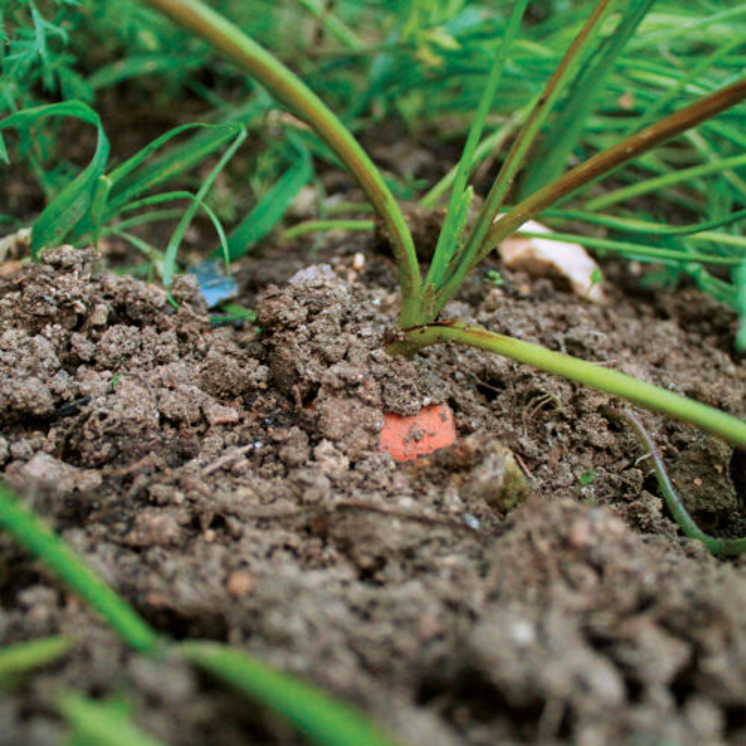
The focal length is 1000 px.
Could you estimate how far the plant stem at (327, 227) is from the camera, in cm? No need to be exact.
35
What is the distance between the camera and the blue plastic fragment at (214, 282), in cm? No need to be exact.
34
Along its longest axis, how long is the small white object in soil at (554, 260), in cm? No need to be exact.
4
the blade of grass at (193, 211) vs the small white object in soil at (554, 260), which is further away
small white object in soil
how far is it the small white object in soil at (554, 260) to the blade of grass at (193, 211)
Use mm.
130
